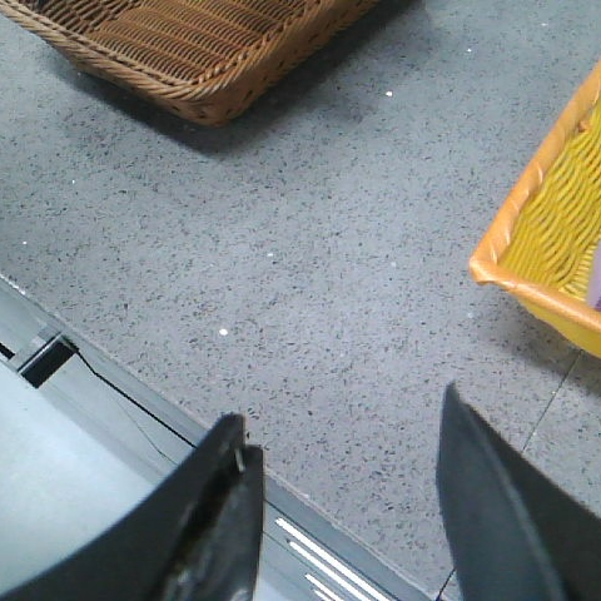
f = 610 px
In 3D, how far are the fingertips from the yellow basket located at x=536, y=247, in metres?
0.242 m

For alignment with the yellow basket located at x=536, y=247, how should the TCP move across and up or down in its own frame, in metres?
right 0.103 m and down 0.025 m

